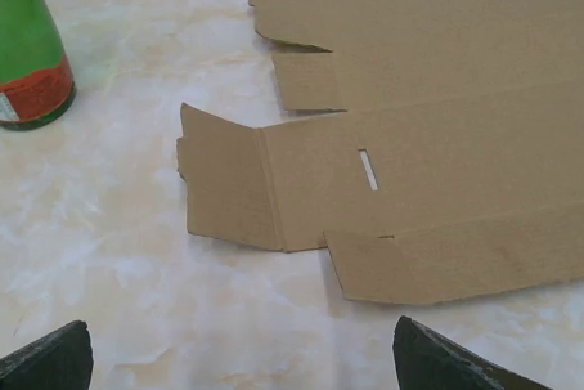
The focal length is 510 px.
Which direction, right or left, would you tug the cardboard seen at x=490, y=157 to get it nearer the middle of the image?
Left.
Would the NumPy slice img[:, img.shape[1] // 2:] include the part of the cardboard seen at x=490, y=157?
Yes.
